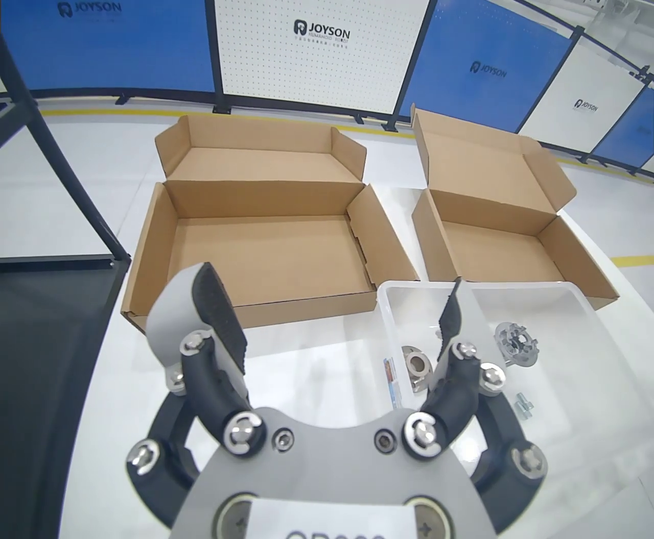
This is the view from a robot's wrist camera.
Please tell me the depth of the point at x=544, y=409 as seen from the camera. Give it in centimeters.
about 31.0 centimeters
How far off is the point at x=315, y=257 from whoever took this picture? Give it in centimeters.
about 39.0 centimeters
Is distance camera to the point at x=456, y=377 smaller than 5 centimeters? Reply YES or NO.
NO
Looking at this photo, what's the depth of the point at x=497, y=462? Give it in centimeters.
about 6.6 centimeters
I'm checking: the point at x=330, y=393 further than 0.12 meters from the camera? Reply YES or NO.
YES
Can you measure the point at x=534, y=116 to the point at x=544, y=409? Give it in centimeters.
about 280.0 centimeters
